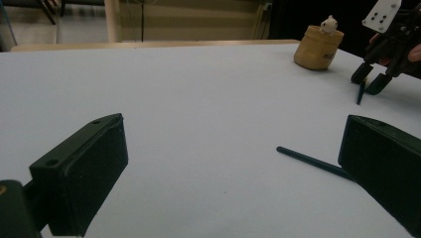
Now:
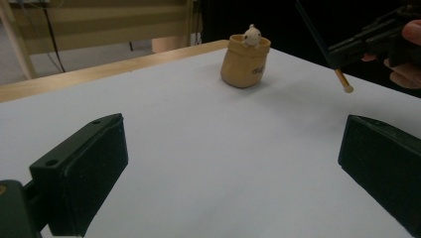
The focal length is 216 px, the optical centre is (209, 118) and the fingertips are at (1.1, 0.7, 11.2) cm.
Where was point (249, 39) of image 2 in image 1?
[327, 26]
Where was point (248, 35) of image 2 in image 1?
[326, 23]
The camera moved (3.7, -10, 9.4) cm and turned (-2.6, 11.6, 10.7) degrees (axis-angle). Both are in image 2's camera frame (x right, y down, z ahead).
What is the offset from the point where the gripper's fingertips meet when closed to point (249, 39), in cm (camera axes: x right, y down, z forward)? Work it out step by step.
Match in image 1: (327, 26)
Lens distortion: small
Without the rotation = (327, 26) rotated by (2.6, -11.6, -10.7) degrees = (259, 6)
Disparity in y = 6 − 39 = -33 px
Pixels from centre = 6 − 118 = -112 px
Depth = (focal length × move down − pixels from centre × move ahead) ÷ disparity = (216 × (-10) − (-112) × 9.4) ÷ (-33) = (-2160 − (-1052.8)) ÷ (-33) = -1107.2 ÷ (-33) = 33.6 cm
Right of the camera = (x − centre x) × depth ÷ focal length = (249 − 209) × 33.6 ÷ 216 = 6.2 cm
Down from the camera = (y − centre y) × depth ÷ focal length = (39 − 118) × 33.6 ÷ 216 = -12.3 cm
Offset = (right, down, depth) − fingertips = (6.2, -12.3, 33.6) − (1.1, 0.7, 11.2) = (5.1, -13.0, 22.4) cm
Between the fingers? no
